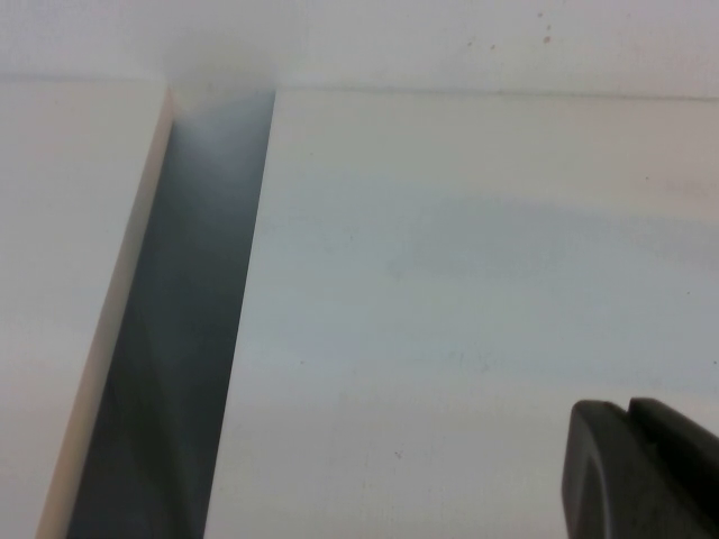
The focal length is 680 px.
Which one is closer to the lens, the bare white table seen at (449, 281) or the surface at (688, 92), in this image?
bare white table seen at (449, 281)

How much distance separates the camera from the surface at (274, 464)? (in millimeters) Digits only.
296

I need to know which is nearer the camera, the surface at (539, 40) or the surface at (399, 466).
surface at (399, 466)

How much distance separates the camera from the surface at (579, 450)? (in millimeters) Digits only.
107

